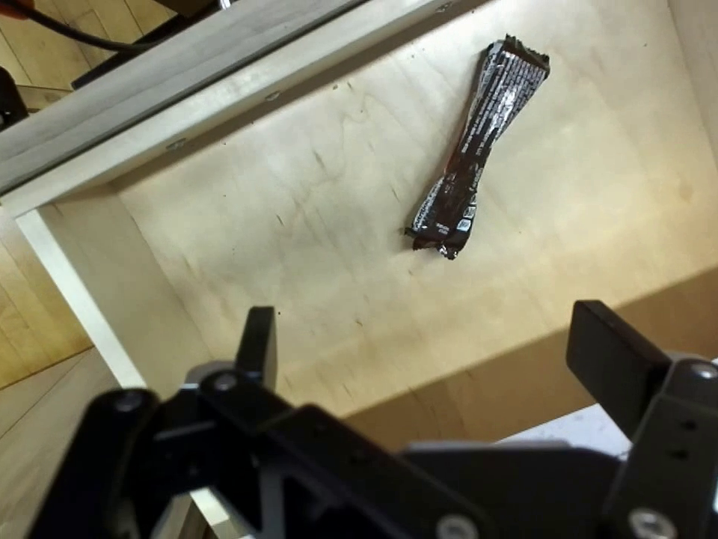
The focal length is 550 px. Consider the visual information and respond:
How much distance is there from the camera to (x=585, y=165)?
0.343 m

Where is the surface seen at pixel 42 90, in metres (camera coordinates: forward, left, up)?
(0.365, 0.221, 0.124)

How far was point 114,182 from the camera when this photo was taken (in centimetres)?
33.9

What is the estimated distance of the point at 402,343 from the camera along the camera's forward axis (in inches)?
14.78

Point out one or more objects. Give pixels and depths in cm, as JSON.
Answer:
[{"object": "dark-wrapped bar", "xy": [473, 153], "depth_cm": 31.0}, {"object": "open wooden drawer", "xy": [301, 248], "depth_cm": 35.4}]

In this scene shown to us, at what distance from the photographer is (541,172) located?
344mm

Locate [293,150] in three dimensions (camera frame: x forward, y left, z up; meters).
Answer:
(0.336, 0.041, 0.074)

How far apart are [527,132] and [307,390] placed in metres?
0.223

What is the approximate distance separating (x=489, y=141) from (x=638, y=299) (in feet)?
0.510

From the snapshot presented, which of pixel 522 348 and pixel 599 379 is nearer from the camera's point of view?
pixel 599 379

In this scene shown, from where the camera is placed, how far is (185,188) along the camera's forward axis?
0.341m

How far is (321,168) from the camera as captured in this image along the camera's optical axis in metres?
0.339

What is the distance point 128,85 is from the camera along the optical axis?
221 millimetres

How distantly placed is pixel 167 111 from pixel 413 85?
0.152 meters

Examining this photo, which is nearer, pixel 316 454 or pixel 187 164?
pixel 316 454

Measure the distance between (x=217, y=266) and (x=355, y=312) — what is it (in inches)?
3.83

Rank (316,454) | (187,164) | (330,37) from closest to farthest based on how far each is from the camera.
(316,454), (330,37), (187,164)

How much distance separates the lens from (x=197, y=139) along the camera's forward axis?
333 millimetres
